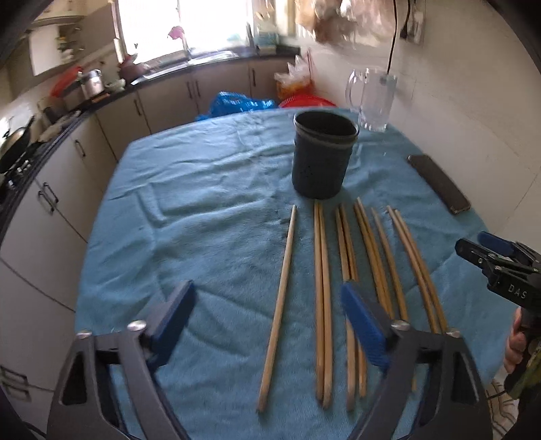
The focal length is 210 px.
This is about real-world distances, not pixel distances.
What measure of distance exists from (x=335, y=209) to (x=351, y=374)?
0.673 feet

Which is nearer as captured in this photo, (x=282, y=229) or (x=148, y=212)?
(x=282, y=229)

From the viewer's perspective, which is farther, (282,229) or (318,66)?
(318,66)

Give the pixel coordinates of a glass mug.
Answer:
(372, 98)

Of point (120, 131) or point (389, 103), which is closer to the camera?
point (389, 103)

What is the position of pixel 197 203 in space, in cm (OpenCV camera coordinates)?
(-10.1, -3.1, 28.2)

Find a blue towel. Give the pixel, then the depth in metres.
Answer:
[203,209], 0.274 metres

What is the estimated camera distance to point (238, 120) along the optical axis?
448 millimetres

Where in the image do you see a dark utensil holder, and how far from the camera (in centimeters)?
(321, 155), 22.5 centimeters

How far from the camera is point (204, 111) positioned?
1194 millimetres

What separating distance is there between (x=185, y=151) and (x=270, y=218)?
246 millimetres

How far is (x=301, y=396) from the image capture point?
13.7 centimetres

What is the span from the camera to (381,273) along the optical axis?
20.5 centimetres

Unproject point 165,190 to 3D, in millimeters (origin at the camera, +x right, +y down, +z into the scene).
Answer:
(-167, -56, 303)

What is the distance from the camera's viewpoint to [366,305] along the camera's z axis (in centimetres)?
8.4

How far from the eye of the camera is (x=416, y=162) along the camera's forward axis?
0.339 metres

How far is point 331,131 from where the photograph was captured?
0.844ft

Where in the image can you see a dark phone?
(440, 188)

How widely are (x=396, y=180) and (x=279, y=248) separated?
25.1cm

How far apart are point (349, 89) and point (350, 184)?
28.4cm

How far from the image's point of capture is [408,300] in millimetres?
186
